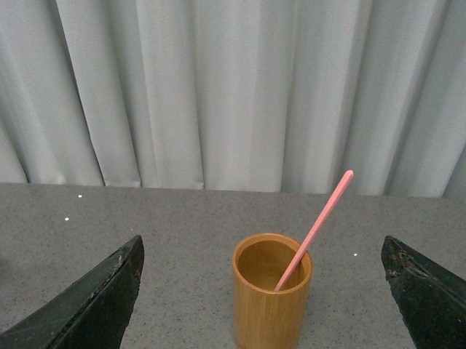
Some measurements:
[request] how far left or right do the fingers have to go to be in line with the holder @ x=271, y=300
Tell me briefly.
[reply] Looks like 2.7 cm to the right.
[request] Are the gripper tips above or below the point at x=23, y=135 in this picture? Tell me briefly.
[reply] In the picture, the gripper tips are below the point at x=23, y=135.
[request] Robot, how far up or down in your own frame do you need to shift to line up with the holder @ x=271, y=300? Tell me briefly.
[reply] 16.6 cm down relative to the gripper axis.
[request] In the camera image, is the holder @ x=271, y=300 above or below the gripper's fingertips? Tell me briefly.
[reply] The holder @ x=271, y=300 appears below the gripper's fingertips in the camera image.
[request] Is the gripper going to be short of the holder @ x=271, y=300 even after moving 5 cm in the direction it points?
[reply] Yes.
